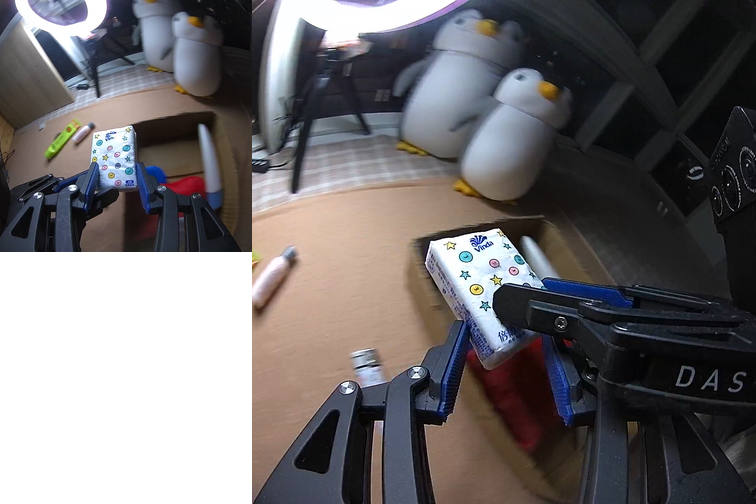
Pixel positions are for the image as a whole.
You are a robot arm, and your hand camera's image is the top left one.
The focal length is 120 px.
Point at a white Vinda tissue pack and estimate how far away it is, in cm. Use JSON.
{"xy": [114, 155], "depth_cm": 12.1}
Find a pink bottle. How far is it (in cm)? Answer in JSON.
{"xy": [83, 133], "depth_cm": 31.4}
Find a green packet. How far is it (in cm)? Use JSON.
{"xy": [62, 140], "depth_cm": 34.1}
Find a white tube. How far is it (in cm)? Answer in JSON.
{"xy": [209, 155], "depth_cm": 14.7}
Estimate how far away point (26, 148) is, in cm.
45.1
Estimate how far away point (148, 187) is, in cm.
7.7
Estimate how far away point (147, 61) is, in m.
0.333
